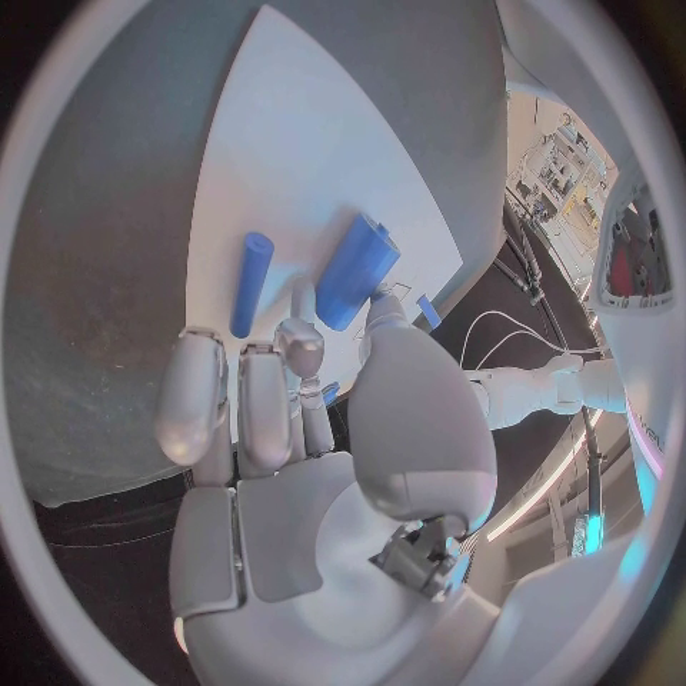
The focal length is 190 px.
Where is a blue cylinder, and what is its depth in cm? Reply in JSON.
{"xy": [257, 250], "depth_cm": 7.6}
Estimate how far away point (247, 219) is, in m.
0.076
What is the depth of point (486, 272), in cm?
55.8
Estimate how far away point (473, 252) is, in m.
0.305
